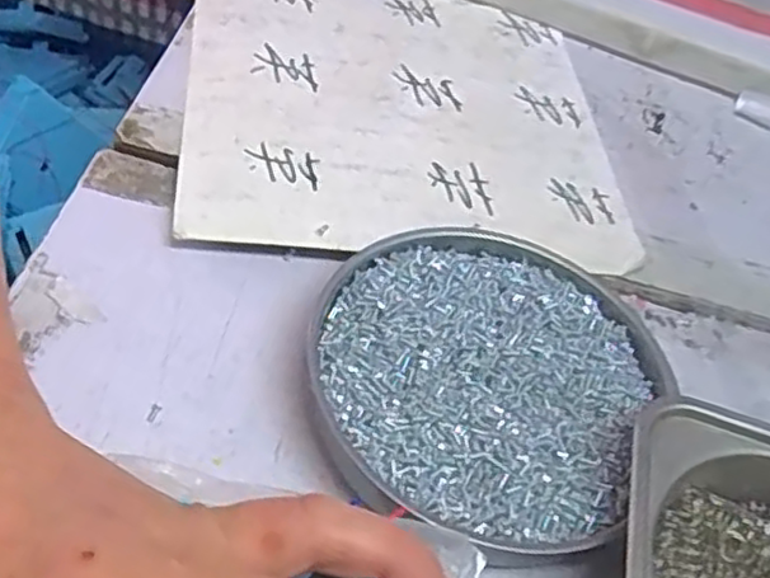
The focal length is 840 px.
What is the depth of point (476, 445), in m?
0.304
